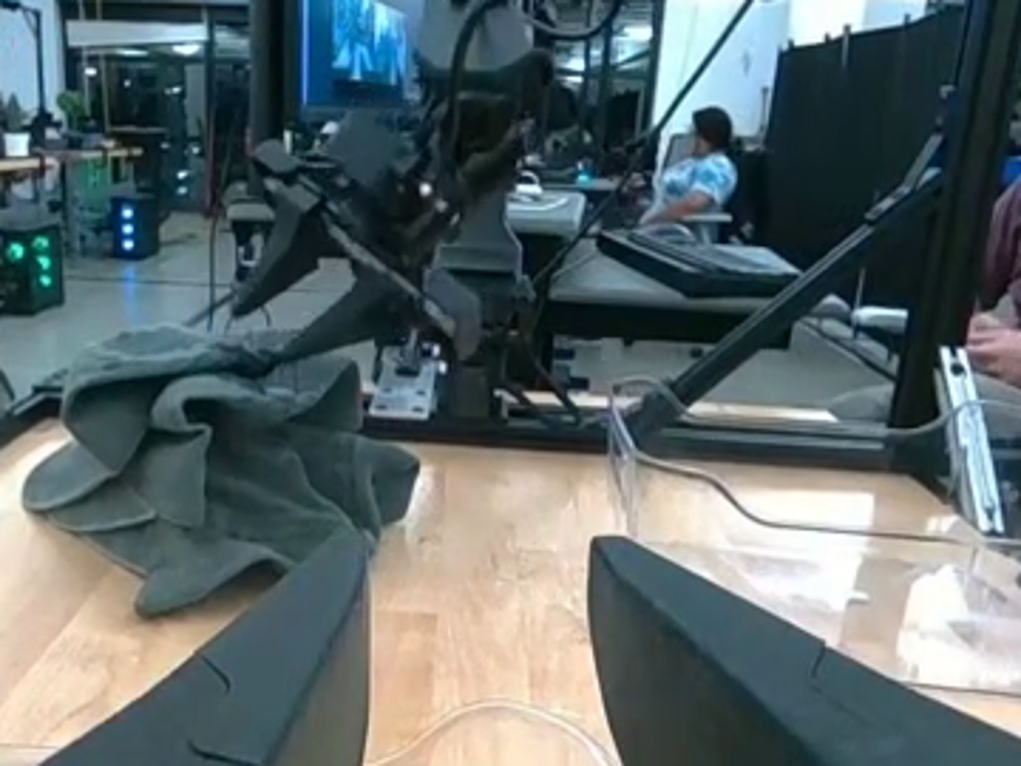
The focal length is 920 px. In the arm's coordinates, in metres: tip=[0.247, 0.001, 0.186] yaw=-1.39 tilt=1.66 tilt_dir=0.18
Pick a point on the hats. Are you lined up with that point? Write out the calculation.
Hats: at (222, 463)
Going straight down, the gripper lands: below the picture
Offset right in the picture ≈ -0.097 m
Offset up in the picture ≈ 0.398 m
Picture right, in the arm's axes = (cos(yaw), sin(yaw)) = (cos(-1.39), sin(-1.39)) = (0.180, -0.984)
Picture up, in the arm's axes = (-sin(yaw), cos(yaw)) = (0.984, 0.180)
Move = offset right × picture right + offset up × picture up = -0.097 × (0.180, -0.984) + 0.398 × (0.984, 0.180) = (0.374, 0.167) m
New position = tip + move = (0.247, 0.001) + (0.374, 0.167) = (0.621, 0.168) m
Length of the move = √(0.374² + 0.167²) = 0.410 m
Lined up (within 0.02 m)? 0.410 ≥ 0.02, so no
